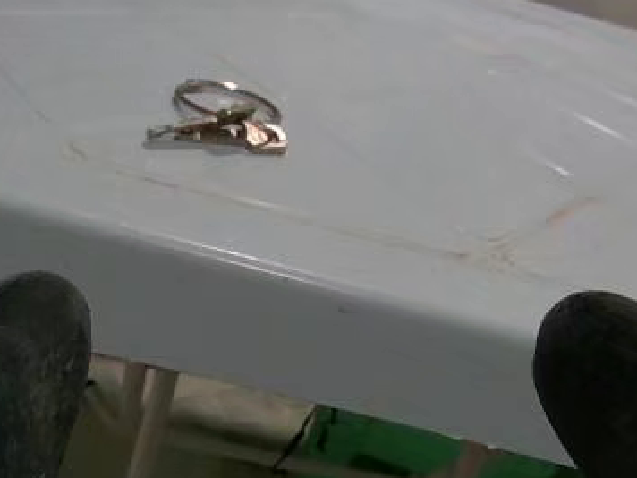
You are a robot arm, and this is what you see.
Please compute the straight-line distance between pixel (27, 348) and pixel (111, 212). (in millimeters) They're about 113mm apart.
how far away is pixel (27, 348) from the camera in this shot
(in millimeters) Approximately 77mm.
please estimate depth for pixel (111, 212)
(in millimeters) Around 186mm.
